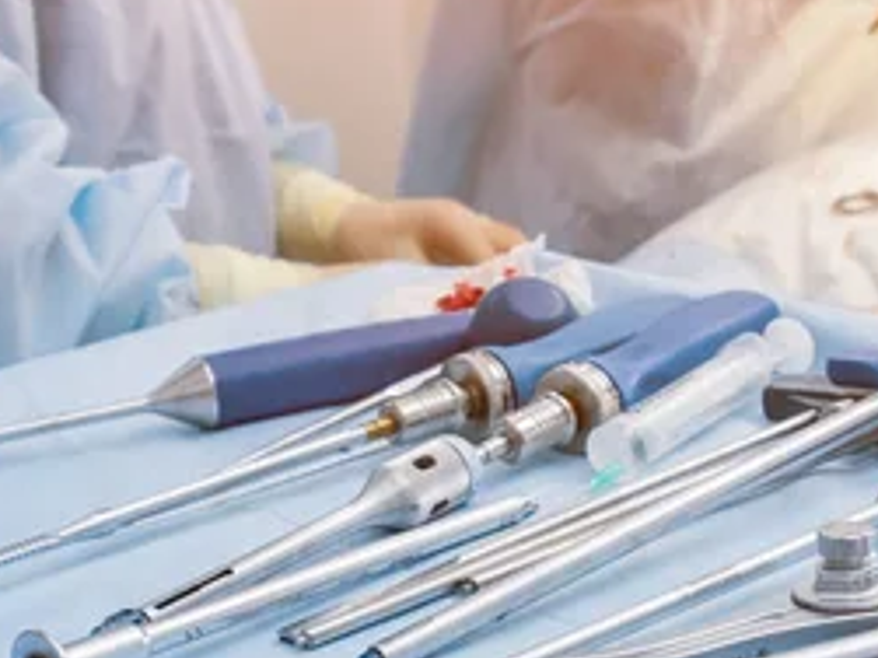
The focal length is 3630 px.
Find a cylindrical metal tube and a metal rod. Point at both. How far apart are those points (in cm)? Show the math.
Cylindrical metal tube: at (655, 519), depth ≈ 109.7 cm
Metal rod: at (522, 544), depth ≈ 108.1 cm
Gap across the image ≈ 4.0 cm
Depth gap = 109.7 - 108.1 = 1.6 cm
Total distance = √(gap across the image² + depth gap²) = √(4.0² + 1.6²) = 4.3 cm
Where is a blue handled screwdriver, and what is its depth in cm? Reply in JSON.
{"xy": [285, 376], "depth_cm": 123.0}
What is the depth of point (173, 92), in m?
1.678
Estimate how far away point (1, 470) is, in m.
1.206
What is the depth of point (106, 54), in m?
1.623
